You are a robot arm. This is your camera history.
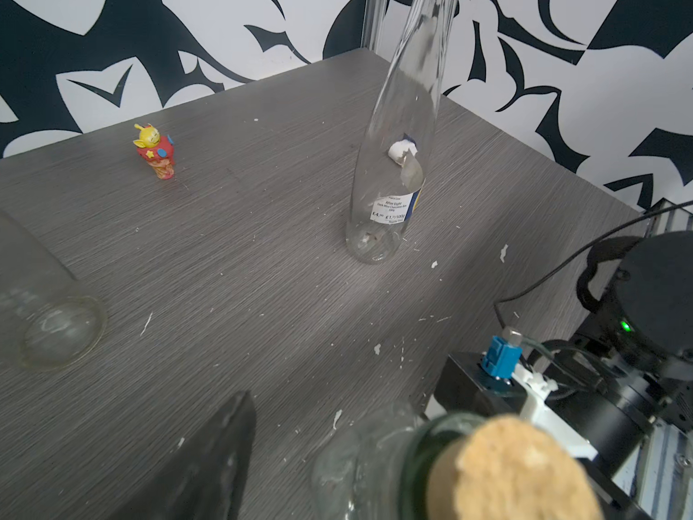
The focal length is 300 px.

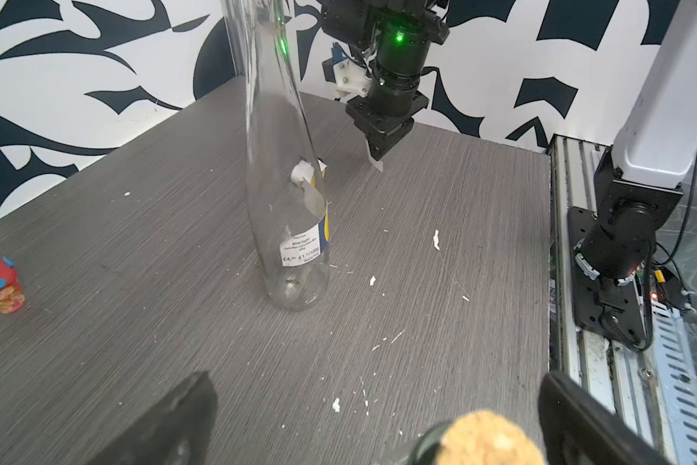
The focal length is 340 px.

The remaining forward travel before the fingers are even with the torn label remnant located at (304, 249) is 20.6cm.
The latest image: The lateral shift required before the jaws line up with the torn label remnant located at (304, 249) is 6.2cm left.
